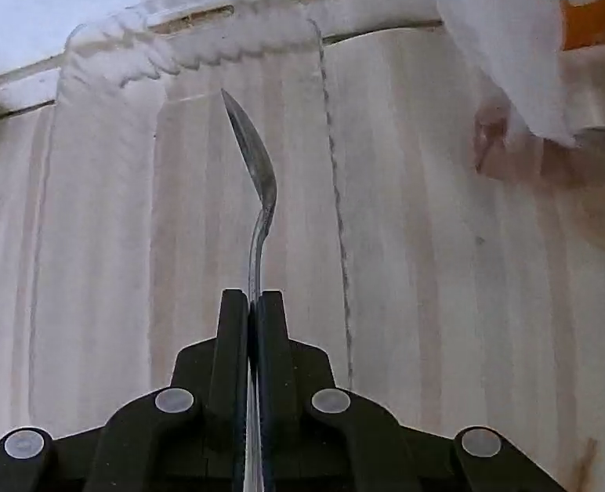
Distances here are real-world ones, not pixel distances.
What is the distance between point (6,47) and point (106,367), measured point to point? About 27.8 cm
What is the distance between point (347,353) and point (366,113), measured point to point? About 15.9 cm
What is the distance between point (476,302) and point (211,359), measured point to point? About 22.2 cm
Which has the larger distance to the camera, point (211,359) or point (366,113)? Point (366,113)
What's the distance from my viewpoint to point (476,302)? About 28.1 cm
How much distance separates the camera from point (106,367)? About 32.6 cm
What is the depth value of point (6,47)? About 32.8 cm
